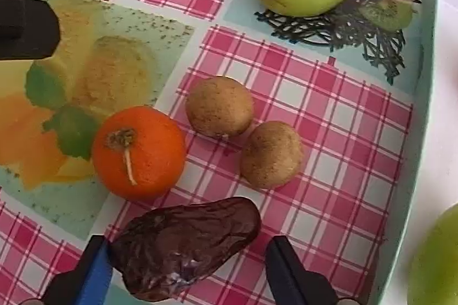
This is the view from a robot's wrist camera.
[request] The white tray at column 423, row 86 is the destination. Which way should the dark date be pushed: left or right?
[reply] Right
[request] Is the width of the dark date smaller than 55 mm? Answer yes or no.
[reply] Yes
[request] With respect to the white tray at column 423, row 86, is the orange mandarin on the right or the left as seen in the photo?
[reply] Left
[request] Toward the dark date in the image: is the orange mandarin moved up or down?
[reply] Down
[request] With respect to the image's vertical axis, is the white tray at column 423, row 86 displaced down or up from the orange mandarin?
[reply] Up
